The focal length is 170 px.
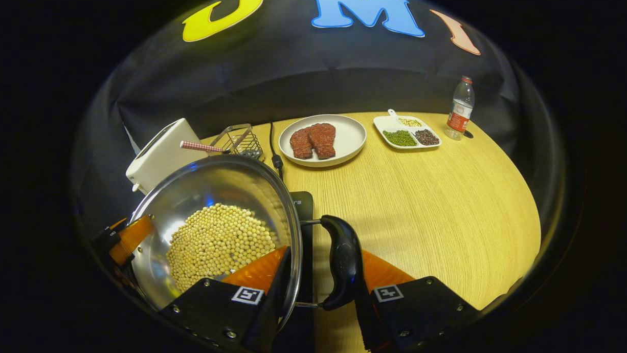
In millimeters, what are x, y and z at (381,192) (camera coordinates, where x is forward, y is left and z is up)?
(269, -118, -30)

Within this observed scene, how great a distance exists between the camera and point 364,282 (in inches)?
2.97

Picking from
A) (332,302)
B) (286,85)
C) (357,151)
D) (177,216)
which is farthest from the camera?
(286,85)

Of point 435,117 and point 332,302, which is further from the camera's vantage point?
point 435,117

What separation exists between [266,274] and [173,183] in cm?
20.9

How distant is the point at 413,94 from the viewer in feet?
1.31

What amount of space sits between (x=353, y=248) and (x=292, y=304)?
0.199 feet

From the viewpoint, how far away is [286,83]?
1.327 ft

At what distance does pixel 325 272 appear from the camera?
0.18 metres

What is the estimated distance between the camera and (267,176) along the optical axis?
15.2 centimetres

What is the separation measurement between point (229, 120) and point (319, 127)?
1.048 feet

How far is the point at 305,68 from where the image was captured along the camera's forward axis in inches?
14.54

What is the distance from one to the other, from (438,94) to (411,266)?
0.59 m

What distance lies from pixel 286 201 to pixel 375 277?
0.09 m

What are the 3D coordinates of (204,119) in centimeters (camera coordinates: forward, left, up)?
(43.4, 36.7, 21.9)

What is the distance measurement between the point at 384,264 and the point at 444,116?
633mm

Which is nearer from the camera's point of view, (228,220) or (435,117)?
(228,220)

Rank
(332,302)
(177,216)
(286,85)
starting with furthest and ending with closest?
(286,85) > (177,216) > (332,302)

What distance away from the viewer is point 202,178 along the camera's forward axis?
0.20 m

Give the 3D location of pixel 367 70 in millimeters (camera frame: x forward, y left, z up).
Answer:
(362, -155, 349)

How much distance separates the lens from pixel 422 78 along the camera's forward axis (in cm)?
34.7

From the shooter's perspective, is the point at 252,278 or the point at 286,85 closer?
the point at 252,278

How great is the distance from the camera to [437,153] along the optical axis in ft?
1.02
